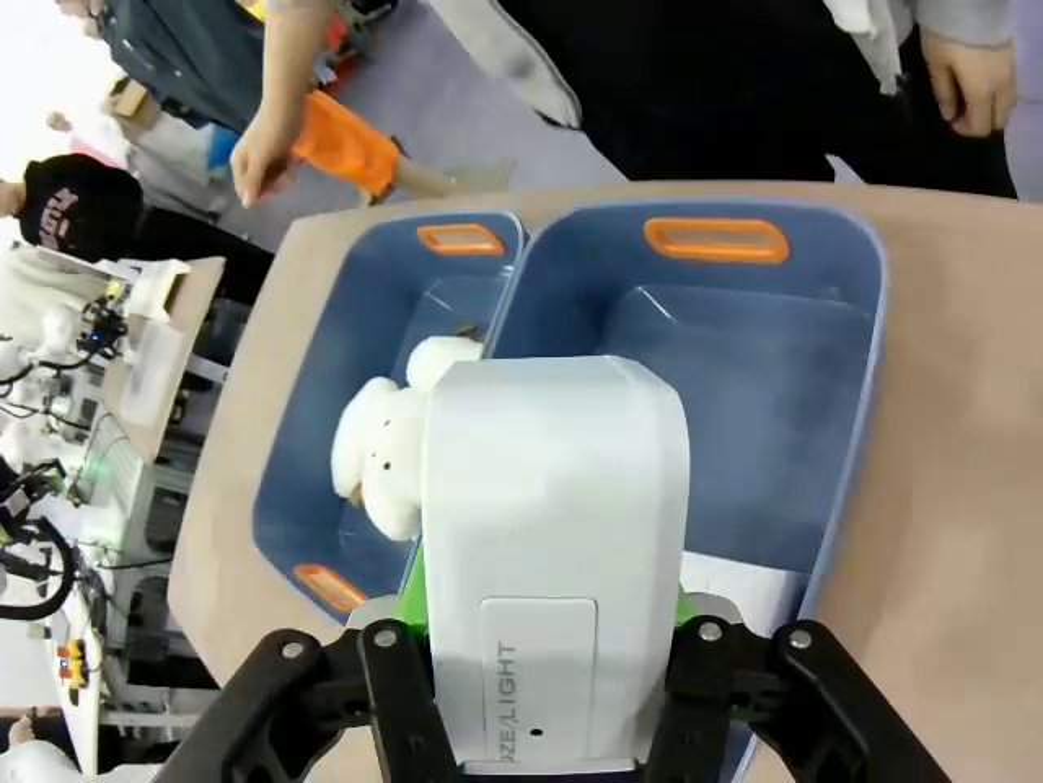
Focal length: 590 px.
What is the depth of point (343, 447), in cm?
44.3
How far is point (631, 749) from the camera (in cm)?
9.9
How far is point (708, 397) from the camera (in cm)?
33.3
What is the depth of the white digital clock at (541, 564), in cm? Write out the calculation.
Actual span ~ 4.3 cm
Endpoints: (424, 564), (680, 564)
Apparent span = 680 - 424 = 256 px
Depth = focal length * actual span / apparent span = 590 * 4.3 / 256 = 9.9 cm
